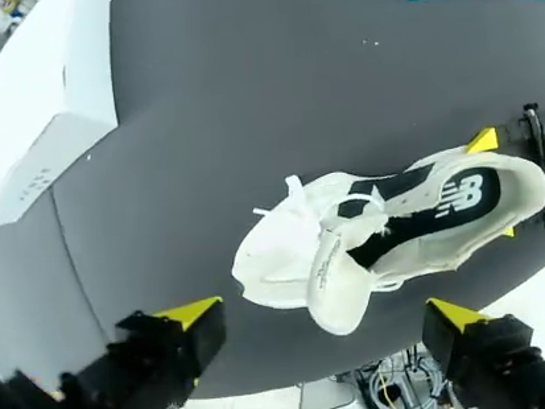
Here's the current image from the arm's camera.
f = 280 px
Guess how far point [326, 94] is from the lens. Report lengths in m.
0.272 metres
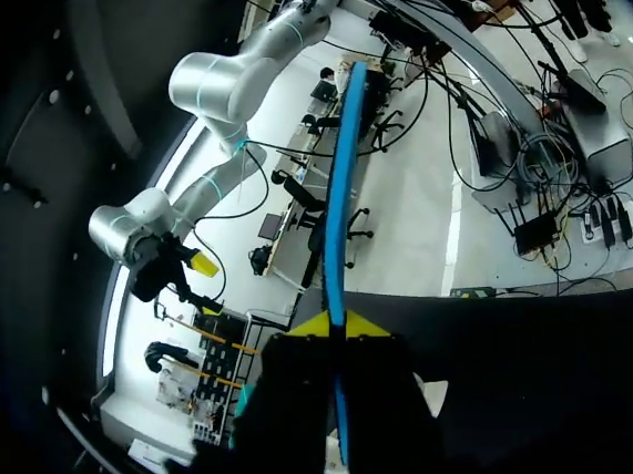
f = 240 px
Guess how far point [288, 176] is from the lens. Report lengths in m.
2.375 metres
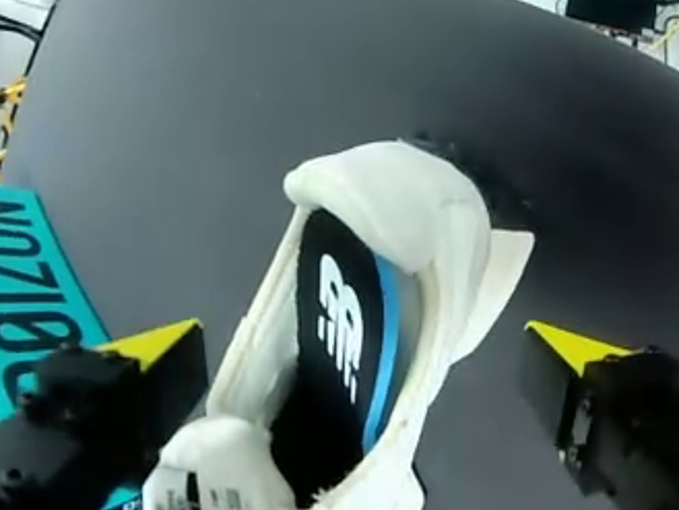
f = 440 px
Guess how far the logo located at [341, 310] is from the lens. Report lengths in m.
0.158 metres
